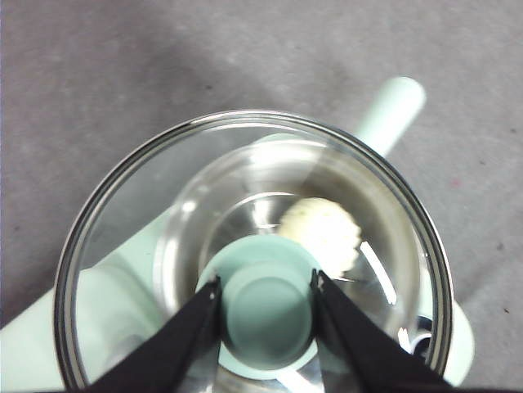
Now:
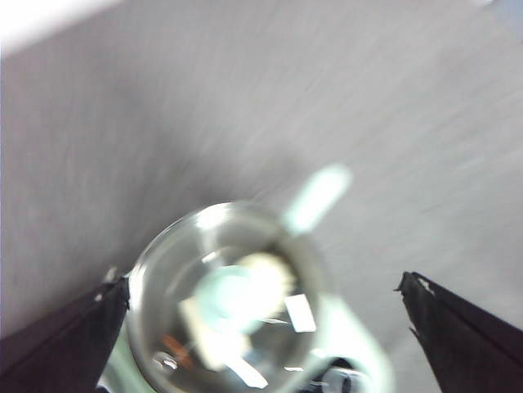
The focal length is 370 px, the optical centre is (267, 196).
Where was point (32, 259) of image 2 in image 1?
[34, 204]
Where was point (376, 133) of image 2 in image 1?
[448, 32]
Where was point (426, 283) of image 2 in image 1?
on the gripper
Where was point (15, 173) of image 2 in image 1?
[2, 101]
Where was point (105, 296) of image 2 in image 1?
on the gripper
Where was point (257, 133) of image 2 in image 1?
[295, 39]
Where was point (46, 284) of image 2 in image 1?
[55, 233]
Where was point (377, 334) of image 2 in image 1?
hidden
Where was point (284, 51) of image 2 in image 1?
out of view
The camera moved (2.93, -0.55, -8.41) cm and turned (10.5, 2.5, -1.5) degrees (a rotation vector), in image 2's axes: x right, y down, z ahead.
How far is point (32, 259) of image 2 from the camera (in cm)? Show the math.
Match in image 1: (34, 204)
Lens distortion: small
With the camera's turn undone = (34, 204) rotated by (-10.5, -2.5, 1.5) degrees = (5, 267)
Shift in x = 5 - 32 = -27 px
Pixels from centre = 5 - 267 = -262 px
Depth = (focal length * move right - pixels from centre * move ahead) / shift = (370 * 2.93 - (-262) * (-8.41)) / (-27) = (1084.1 - 2203.42) / (-27) = -1119.32 / (-27) = 41.5 cm
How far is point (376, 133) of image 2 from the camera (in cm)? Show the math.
Match in image 1: (448, 32)
Lens distortion: small
With the camera's turn undone = (448, 32) rotated by (-10.5, -2.5, 1.5) degrees = (422, 114)
Shift in x = 422 - 376 = 46 px
Pixels from centre = 422 - 267 = 155 px
Depth = (focal length * move right - pixels from centre * move ahead) / shift = (370 * 2.93 - 155 * (-8.41)) / 46 = (1084.1 - (-1303.55)) / 46 = 2387.65 / 46 = 51.9 cm
